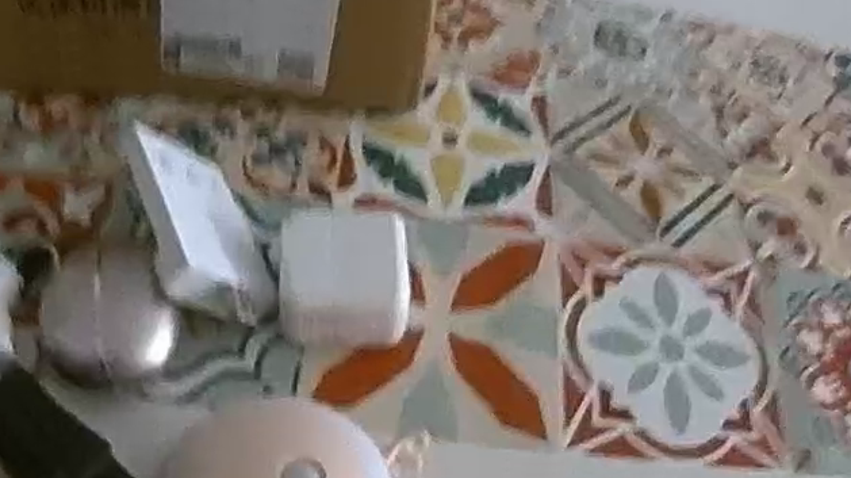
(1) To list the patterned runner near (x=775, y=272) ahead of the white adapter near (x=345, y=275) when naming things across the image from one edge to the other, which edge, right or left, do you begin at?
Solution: right
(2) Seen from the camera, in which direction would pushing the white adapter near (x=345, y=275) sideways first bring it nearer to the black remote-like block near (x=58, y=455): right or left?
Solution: left
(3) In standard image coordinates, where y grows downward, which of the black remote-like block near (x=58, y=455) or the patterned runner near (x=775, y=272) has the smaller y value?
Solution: the patterned runner
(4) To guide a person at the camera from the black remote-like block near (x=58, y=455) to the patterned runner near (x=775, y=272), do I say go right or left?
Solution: right
